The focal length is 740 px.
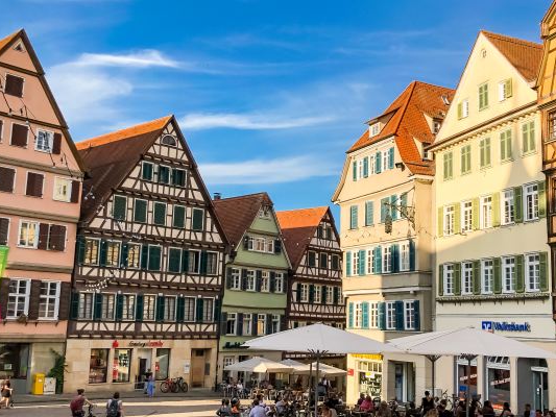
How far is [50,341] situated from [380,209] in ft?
58.9

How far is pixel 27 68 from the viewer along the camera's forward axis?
3701 centimetres

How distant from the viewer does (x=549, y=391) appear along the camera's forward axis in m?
25.5

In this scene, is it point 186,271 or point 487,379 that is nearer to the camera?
point 487,379

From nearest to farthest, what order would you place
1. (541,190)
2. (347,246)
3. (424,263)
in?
(541,190) < (424,263) < (347,246)

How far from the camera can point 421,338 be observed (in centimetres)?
1952

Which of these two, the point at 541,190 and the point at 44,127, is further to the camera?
the point at 44,127

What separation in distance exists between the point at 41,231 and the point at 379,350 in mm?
23283

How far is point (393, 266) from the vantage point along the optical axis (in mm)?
35673

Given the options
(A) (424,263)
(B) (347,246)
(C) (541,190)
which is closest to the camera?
(C) (541,190)

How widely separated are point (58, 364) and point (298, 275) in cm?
1965

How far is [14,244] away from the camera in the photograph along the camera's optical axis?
119 feet

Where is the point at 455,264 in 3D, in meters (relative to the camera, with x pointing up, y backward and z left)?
(-2.40, -31.60, -7.64)

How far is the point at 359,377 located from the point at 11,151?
69.9ft

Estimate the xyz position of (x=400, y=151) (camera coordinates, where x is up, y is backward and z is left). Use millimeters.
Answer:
(2747, -35511, -5899)

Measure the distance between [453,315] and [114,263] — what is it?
18935 millimetres

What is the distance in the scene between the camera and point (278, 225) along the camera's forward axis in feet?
168

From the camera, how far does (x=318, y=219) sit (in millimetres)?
55480

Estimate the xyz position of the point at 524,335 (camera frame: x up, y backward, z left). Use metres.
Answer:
(-4.65, -26.85, -9.03)

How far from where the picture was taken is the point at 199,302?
4479cm

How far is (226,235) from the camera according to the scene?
49.4 m

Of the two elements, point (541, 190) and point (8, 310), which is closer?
point (541, 190)

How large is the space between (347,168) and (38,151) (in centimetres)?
1637
